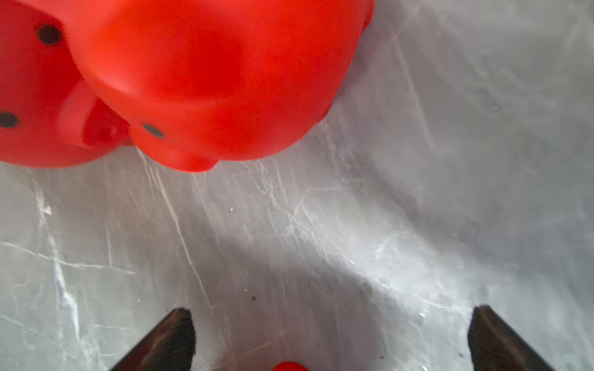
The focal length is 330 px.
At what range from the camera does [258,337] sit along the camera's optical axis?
0.617 ft

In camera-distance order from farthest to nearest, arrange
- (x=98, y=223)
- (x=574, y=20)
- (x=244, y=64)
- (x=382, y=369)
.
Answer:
(x=98, y=223), (x=382, y=369), (x=574, y=20), (x=244, y=64)

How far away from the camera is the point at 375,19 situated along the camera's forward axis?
0.510ft

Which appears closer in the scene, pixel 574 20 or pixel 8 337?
pixel 574 20

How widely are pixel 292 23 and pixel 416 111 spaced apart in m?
0.083

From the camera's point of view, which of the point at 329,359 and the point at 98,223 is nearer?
the point at 329,359

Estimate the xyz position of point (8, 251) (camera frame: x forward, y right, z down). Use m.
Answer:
(0.278, -0.212, 0.043)

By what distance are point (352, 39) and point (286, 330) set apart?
0.139 m

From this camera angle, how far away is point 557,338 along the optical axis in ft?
0.426

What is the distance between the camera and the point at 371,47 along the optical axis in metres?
0.157

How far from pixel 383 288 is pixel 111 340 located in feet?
0.584

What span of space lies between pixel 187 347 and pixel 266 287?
3.33 inches

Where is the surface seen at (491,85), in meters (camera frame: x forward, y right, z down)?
(0.135, 0.088, -0.042)

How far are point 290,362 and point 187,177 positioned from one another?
0.111 meters

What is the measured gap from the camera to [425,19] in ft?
0.476

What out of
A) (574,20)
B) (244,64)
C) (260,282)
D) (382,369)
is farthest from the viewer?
(260,282)

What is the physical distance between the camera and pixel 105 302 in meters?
0.235

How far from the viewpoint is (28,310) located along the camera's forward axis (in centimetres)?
26.8

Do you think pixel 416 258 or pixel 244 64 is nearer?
pixel 244 64

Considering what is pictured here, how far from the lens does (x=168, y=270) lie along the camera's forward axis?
8.41 inches

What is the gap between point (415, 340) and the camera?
0.504 ft

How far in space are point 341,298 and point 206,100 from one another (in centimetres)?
11.7

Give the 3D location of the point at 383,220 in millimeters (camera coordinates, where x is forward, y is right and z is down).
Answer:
(158, 42, 15)
